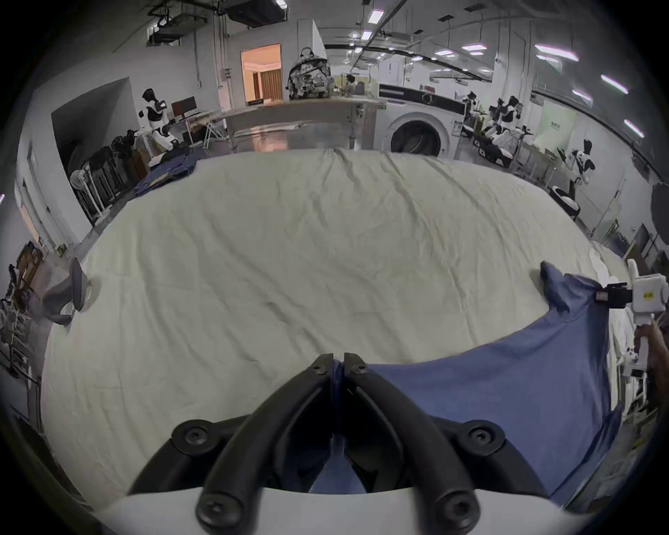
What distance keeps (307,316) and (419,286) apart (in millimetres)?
150

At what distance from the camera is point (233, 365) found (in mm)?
178

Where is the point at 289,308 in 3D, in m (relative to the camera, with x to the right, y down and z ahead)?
(-0.053, 0.047, 0.225)

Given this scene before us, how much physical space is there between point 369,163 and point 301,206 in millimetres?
291

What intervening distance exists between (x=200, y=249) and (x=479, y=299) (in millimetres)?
440

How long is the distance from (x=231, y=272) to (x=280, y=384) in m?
0.17

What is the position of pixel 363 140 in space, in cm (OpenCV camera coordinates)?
(17.7, -78.7, 105.0)

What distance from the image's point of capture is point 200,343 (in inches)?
7.37

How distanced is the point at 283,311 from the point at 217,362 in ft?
0.32

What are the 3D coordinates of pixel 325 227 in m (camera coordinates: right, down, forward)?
(-0.014, -0.066, 0.319)

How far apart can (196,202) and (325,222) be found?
0.33m

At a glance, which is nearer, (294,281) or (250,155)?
(294,281)

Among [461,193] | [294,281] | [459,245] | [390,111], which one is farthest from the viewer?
[390,111]

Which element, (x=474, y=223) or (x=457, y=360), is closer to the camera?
(x=457, y=360)

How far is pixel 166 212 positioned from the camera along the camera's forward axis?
359 millimetres

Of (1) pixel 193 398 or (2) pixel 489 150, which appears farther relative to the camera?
(2) pixel 489 150

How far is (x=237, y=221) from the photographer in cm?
32.8

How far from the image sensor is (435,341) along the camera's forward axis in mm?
202

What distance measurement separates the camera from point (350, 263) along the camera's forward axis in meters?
0.27

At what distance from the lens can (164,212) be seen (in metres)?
0.36

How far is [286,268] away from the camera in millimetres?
264

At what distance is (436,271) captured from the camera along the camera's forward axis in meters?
0.27

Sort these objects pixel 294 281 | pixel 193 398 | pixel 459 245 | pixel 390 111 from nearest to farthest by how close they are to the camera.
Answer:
pixel 193 398, pixel 294 281, pixel 459 245, pixel 390 111
